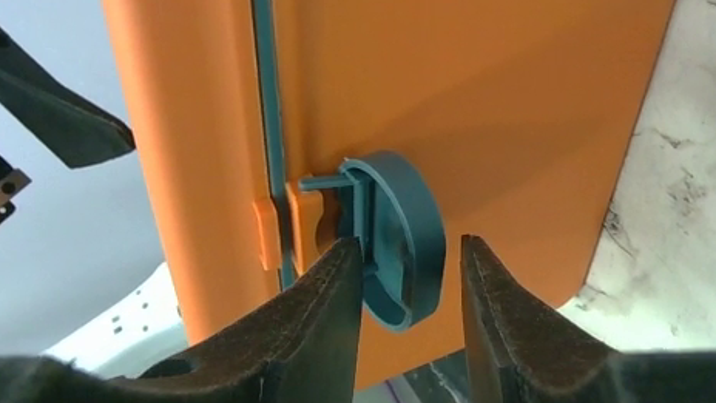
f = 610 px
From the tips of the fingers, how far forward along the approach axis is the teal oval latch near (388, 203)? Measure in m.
About 0.006 meters.
